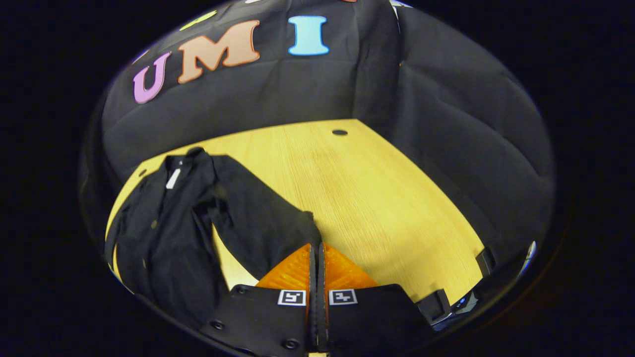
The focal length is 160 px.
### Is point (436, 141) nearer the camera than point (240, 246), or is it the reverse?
Point (240, 246).

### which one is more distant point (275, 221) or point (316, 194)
Point (316, 194).

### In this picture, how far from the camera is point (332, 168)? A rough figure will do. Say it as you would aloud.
Three hundred sixty-one millimetres.

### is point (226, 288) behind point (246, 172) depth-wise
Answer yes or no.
No.

